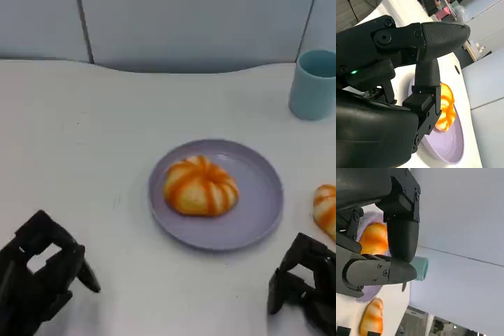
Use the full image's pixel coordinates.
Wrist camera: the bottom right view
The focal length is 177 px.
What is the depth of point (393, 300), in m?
0.653
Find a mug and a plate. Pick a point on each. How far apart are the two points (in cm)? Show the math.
Mug: pixel (420, 268), depth: about 57.0 cm
Plate: pixel (371, 293), depth: about 42.3 cm
Offset across the image: about 14.4 cm
Depth offset = 57.0 - 42.3 = 14.7 cm
Distance = sqrt(offset across the image^2 + depth offset^2) = sqrt(14.4^2 + 14.7^2) = 20.6 cm
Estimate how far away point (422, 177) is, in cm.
56.6
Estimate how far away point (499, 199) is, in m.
0.475
